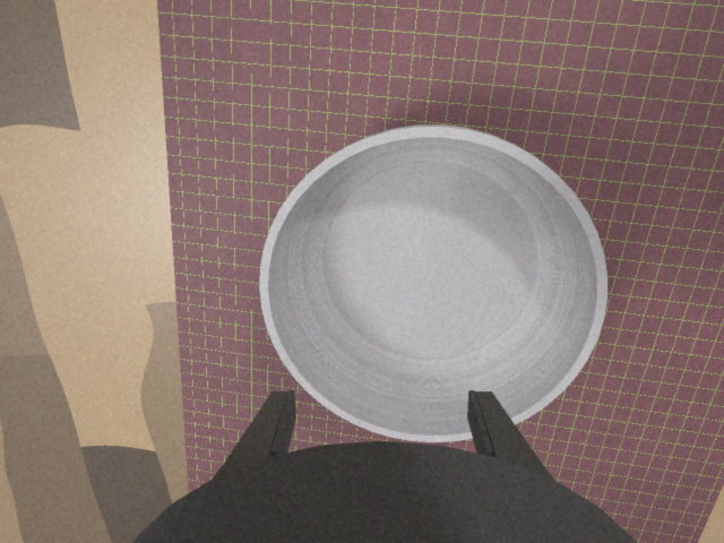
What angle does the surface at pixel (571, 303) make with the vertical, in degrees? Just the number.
18

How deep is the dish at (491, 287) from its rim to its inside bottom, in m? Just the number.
0.039

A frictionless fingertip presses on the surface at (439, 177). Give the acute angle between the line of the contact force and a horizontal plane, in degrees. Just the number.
90

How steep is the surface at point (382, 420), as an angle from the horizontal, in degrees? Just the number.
88

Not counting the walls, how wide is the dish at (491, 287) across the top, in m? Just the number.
0.124

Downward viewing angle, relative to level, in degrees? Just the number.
67

